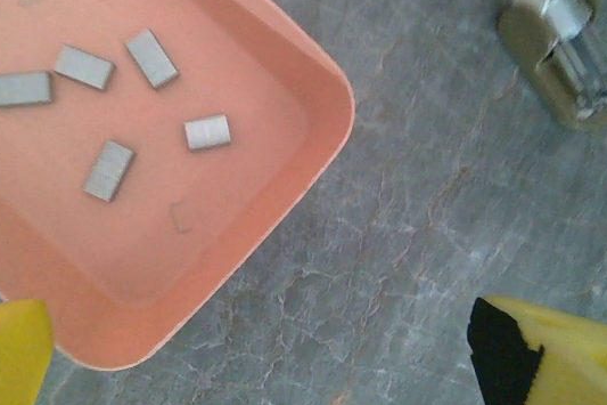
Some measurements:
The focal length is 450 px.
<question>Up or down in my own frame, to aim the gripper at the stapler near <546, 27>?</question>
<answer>up</answer>
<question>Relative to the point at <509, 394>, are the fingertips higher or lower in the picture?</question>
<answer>higher</answer>
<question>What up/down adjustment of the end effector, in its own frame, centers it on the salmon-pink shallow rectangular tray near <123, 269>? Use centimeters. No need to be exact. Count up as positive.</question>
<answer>-5</answer>
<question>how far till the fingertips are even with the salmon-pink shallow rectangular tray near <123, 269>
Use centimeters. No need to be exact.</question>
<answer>8</answer>
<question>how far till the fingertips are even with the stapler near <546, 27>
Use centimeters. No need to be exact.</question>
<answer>12</answer>
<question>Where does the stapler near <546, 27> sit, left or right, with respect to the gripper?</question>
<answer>right</answer>
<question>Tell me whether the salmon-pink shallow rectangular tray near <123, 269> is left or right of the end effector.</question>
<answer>left</answer>
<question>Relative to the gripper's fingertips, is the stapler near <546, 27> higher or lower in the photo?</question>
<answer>higher</answer>
